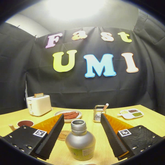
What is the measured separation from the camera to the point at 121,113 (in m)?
0.445

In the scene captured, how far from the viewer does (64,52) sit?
0.843 meters

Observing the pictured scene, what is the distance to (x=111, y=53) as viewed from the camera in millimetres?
764

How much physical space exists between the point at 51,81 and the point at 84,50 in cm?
56.7

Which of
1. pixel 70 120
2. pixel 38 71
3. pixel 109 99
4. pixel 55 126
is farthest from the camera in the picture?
pixel 38 71

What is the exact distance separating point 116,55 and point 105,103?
632 millimetres

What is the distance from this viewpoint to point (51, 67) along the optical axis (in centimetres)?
84.1

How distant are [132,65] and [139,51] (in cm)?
30.2

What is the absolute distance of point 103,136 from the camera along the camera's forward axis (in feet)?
0.793

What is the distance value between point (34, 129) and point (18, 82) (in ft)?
3.546

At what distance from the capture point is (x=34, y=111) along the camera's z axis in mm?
429

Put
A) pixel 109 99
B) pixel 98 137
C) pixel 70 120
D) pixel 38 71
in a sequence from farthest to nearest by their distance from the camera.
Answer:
pixel 38 71 > pixel 109 99 > pixel 70 120 > pixel 98 137

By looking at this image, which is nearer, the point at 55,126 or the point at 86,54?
the point at 55,126

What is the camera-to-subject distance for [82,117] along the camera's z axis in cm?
47.7

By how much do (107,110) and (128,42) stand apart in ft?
3.322

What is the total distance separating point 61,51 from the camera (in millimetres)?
853

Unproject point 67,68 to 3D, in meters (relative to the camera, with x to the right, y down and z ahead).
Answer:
(-0.163, -0.180, 0.810)

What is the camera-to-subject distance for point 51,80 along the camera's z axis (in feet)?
2.702

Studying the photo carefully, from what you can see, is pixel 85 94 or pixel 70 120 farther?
pixel 85 94

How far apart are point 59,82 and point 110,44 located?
805mm

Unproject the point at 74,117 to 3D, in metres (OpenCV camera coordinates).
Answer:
(-0.051, 0.243, 0.406)

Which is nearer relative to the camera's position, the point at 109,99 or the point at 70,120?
the point at 70,120

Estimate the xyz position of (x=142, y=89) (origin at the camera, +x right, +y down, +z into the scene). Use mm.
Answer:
(690, 85, 651)
